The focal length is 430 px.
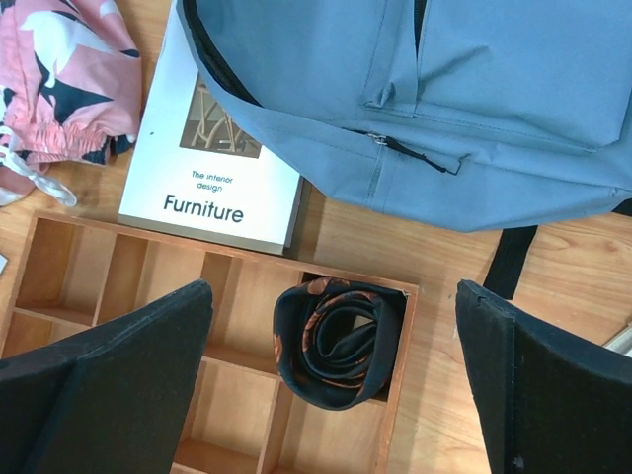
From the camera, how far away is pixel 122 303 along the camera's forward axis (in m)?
0.39

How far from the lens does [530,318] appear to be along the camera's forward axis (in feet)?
0.34

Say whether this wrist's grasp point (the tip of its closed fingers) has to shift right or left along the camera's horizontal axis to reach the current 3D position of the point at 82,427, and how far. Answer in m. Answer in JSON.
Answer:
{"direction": "left", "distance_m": 0.049}

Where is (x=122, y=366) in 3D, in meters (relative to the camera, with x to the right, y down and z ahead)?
(-0.041, 0.028, 0.094)

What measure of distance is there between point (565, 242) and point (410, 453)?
0.21 m

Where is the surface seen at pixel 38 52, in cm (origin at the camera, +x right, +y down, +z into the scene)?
(-24.2, -16.2, 38.9)

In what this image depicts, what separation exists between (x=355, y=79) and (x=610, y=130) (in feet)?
0.59

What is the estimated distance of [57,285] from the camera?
1.397 ft

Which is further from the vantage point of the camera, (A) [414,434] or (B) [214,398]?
(B) [214,398]

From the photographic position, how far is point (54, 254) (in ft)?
1.37

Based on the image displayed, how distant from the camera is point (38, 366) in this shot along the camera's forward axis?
0.254 ft

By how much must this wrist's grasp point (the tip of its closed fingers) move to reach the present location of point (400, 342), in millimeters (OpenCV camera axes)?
(55, 56, 151)

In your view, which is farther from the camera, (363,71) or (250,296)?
(250,296)

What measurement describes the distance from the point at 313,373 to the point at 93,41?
34.9 cm

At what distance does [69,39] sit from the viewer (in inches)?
15.13

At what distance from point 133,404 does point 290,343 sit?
0.691 feet

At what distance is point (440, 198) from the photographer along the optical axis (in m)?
0.29

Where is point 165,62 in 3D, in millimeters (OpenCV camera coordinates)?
(-135, -158, 393)

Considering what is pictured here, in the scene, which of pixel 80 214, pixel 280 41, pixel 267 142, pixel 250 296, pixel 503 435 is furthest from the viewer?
pixel 80 214

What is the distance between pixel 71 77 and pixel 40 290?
0.19 meters

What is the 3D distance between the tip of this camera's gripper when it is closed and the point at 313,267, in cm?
17.2

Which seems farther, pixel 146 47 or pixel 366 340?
pixel 146 47

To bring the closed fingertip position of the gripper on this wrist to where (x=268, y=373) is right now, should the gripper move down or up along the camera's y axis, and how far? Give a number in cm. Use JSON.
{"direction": "down", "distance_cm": 8.4}

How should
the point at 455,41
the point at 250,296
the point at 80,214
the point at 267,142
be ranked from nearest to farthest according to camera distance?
the point at 455,41 < the point at 267,142 < the point at 250,296 < the point at 80,214

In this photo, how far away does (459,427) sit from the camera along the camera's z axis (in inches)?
12.90

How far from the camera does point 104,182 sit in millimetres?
438

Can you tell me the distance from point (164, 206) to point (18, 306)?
159 millimetres
